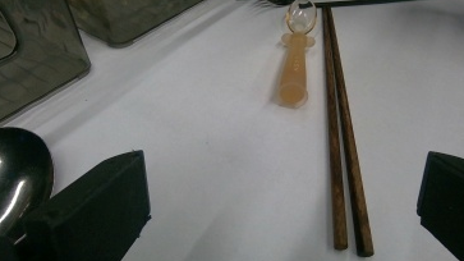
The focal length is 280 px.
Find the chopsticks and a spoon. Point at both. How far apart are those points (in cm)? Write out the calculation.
Chopsticks: at (349, 147), depth ≈ 16.6 cm
Spoon: at (13, 174), depth ≈ 11.8 cm
Gap in the image plane ≈ 16.0 cm
Depth gap = 16.6 - 11.8 = 4.8 cm
Total distance = sqrt(gap in the image plane^2 + depth gap^2) = sqrt(16.0^2 + 4.8^2) = 16.7 cm
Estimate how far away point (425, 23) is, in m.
0.301
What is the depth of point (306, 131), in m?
0.177
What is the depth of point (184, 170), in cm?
14.7
